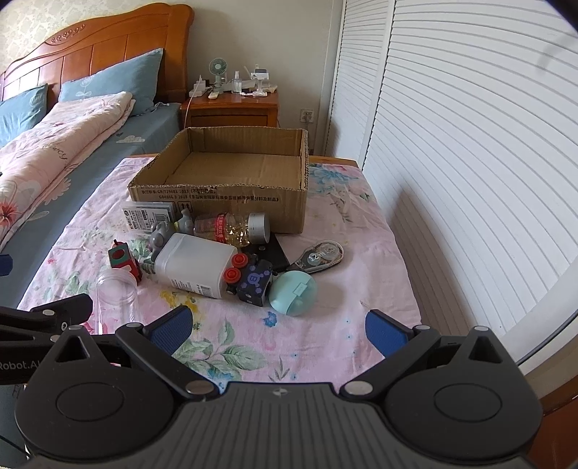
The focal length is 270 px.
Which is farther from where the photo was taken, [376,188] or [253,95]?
[253,95]

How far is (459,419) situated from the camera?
0.039 m

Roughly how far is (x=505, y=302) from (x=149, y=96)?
1.480m

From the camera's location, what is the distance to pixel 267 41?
1.180m

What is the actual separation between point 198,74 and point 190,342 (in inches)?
60.08

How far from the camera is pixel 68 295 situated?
27.8cm

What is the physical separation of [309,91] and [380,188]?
1.005 m

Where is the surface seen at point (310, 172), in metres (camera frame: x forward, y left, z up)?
(0.513, -0.060, 0.148)

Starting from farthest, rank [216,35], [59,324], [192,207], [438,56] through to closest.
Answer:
[216,35] → [438,56] → [192,207] → [59,324]

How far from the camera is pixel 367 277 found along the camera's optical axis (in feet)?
1.066

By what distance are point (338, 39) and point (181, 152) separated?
4.201 ft

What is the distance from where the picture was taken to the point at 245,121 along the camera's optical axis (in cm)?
117.3

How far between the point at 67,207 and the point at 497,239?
929 mm

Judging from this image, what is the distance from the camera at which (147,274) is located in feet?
1.033

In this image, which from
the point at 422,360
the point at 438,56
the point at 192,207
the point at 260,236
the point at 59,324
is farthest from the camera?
the point at 438,56

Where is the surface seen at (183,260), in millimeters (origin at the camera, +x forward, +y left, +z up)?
(286, 107, -14)

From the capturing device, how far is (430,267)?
0.503m

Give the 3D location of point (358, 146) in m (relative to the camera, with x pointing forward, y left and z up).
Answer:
(1.015, -0.324, 0.414)

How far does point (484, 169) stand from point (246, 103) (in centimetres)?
106.4

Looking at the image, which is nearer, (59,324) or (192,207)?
(59,324)

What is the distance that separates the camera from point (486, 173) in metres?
0.326

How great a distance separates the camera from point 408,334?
0.089 m

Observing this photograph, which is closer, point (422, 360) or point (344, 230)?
point (422, 360)
